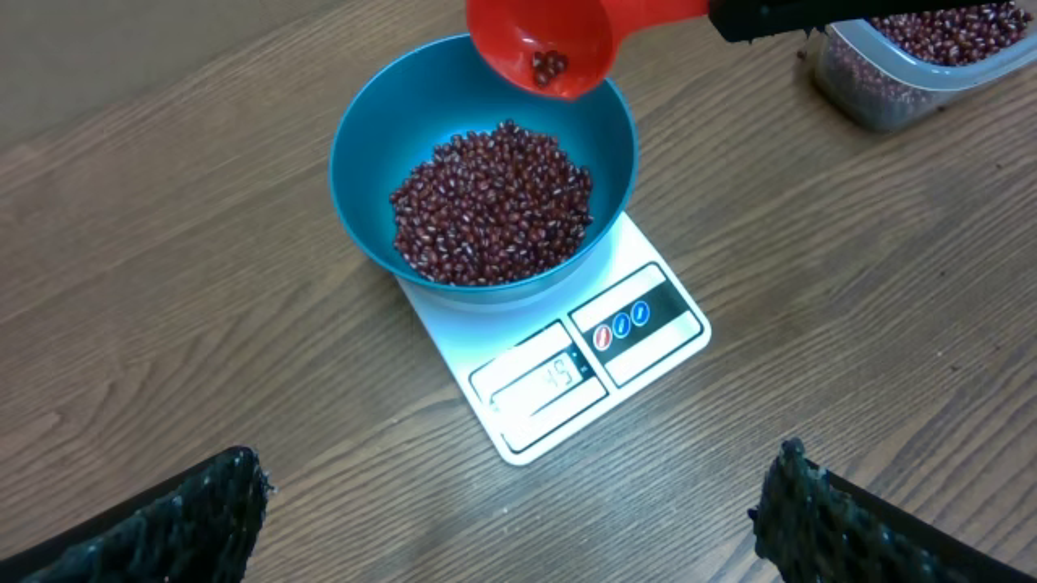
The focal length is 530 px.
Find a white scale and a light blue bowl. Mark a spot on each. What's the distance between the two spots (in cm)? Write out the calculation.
White scale: at (553, 355), depth ~ 32.4 cm
Light blue bowl: at (438, 96), depth ~ 33.9 cm
Difference across the image ~ 18.1 cm
Depth difference = 33.9 - 32.4 = 1.5 cm
Straight-line distance = sqrt(difference across the image**2 + depth difference**2) = sqrt(18.1**2 + 1.5**2) = 18.2 cm
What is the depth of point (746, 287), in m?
0.353
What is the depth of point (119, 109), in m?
0.452
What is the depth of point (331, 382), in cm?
34.6
